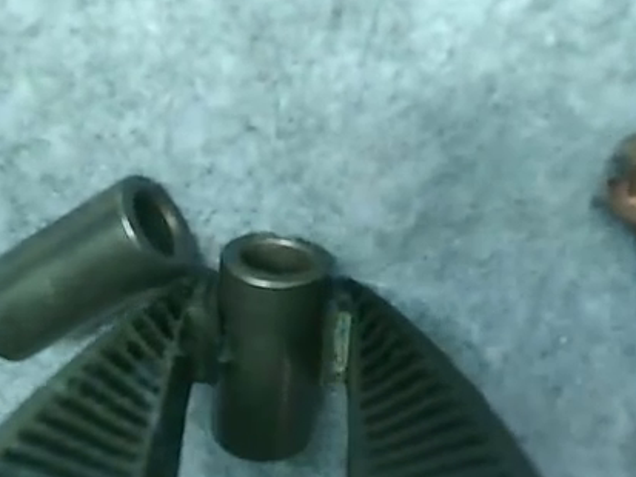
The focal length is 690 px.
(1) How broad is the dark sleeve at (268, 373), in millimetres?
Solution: 18 mm
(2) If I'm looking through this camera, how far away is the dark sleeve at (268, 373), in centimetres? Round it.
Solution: 11 cm
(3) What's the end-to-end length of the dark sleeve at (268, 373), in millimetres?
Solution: 35 mm
